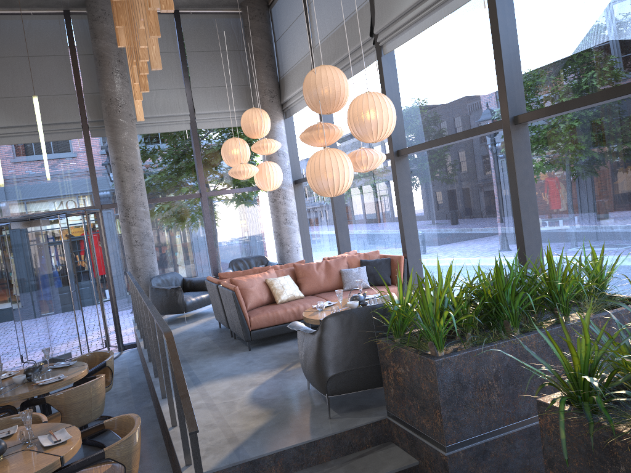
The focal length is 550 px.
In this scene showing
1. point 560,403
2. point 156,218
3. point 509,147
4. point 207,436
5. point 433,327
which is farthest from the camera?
point 156,218

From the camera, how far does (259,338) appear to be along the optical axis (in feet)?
20.0

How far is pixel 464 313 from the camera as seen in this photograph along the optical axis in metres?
3.39

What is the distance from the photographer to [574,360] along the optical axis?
222 centimetres

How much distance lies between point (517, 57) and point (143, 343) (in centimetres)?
538

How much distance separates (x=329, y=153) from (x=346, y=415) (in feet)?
8.02

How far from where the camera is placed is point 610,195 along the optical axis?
4.20 m

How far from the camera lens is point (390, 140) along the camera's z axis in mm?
6740

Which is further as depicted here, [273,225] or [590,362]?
[273,225]

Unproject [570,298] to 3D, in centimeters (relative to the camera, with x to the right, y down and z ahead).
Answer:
(171, 42, 366)

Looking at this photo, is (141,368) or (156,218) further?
(156,218)

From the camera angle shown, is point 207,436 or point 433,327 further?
point 207,436

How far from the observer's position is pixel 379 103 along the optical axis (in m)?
5.00

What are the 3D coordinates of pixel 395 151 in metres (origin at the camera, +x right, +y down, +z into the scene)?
(0.99, -1.05, 6.74)

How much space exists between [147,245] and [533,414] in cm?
725

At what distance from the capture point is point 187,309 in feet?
27.5

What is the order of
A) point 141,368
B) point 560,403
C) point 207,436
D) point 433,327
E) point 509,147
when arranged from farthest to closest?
1. point 141,368
2. point 509,147
3. point 207,436
4. point 433,327
5. point 560,403

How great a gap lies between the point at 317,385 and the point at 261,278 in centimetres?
285

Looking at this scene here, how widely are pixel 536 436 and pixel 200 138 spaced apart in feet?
27.3

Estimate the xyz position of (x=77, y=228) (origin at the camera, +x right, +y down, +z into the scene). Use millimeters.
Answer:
(-4226, -148, 9722)

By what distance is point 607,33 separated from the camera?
4.02m

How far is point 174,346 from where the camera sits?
3269 mm

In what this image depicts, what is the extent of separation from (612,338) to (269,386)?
10.2 ft
